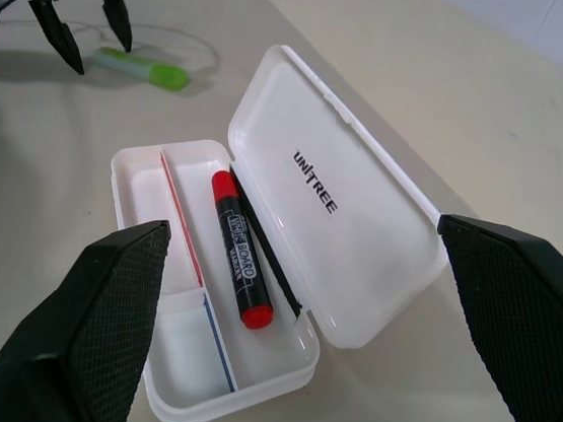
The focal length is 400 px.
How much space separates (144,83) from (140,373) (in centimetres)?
37.3

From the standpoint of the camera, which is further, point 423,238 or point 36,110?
point 36,110

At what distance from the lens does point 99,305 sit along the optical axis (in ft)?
0.207

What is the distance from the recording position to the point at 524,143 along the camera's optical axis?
1.379 ft

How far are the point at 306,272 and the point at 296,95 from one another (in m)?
0.109

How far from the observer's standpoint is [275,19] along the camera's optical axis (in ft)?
1.895

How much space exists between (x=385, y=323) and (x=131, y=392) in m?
0.138

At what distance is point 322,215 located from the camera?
0.231 m

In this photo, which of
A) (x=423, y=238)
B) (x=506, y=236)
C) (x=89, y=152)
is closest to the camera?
(x=506, y=236)

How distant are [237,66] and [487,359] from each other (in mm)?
426

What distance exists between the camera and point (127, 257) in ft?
0.245

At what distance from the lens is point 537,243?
0.075 metres

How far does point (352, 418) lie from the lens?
7.66 inches

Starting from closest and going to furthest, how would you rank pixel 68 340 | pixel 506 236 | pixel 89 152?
pixel 68 340 → pixel 506 236 → pixel 89 152

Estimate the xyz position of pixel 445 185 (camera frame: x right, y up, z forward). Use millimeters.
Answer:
(143, 23, 350)

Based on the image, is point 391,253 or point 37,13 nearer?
point 391,253

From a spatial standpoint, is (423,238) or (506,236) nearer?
(506,236)

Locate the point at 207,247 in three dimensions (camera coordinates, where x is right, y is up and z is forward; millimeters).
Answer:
(-48, -23, 260)

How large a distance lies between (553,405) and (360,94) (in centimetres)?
42.2

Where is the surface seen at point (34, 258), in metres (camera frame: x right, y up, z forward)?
(-0.151, -0.029, 0.240)

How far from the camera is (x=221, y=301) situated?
23.2 cm

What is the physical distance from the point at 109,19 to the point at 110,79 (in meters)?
0.057

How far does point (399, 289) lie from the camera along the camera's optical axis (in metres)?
0.185
